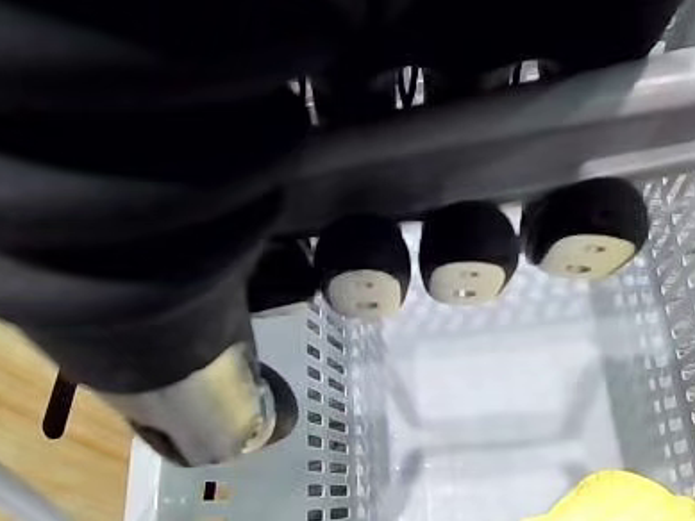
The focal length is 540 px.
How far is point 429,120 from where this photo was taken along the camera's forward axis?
3.18 inches

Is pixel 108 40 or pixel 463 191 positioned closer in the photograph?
pixel 108 40

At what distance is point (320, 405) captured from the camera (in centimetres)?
31.9

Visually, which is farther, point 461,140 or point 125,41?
point 461,140

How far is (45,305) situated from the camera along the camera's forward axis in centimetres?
6.2

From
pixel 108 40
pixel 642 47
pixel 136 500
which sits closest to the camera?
pixel 108 40

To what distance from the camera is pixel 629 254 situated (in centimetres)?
9.2

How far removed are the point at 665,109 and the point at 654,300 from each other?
30.9 cm

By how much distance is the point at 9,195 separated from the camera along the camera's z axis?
0.053 metres

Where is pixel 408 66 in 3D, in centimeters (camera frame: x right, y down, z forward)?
(0.9, -2.7, 7.8)

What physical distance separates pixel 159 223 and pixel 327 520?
0.277 metres

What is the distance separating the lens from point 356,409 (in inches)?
14.21

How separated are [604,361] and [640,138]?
301mm

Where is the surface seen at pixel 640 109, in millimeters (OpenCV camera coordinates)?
(41, -21, 77)

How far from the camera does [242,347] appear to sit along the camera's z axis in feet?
0.272

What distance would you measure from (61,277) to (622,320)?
35.9 centimetres

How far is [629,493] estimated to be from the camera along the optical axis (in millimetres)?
261

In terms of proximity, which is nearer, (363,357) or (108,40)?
(108,40)

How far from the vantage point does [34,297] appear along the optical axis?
0.061 m

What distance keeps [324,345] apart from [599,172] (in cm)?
27.4

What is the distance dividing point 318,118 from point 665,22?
1.87 inches

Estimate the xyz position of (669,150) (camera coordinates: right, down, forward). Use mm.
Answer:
(49, -17, 83)

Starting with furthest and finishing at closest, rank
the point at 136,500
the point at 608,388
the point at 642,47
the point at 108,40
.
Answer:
the point at 608,388 → the point at 136,500 → the point at 642,47 → the point at 108,40
